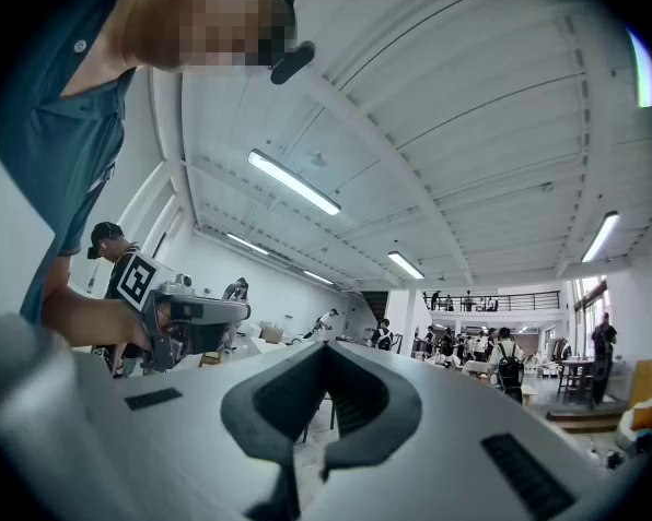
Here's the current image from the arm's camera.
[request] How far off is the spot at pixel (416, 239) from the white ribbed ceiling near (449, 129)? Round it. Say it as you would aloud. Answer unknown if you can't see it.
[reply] Six feet
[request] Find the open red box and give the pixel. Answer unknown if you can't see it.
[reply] unknown
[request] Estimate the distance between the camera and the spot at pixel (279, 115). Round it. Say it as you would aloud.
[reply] Four feet
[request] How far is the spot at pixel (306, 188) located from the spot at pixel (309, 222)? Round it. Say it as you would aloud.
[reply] Four feet
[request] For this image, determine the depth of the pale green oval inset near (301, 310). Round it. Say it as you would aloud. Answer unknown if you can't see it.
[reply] unknown
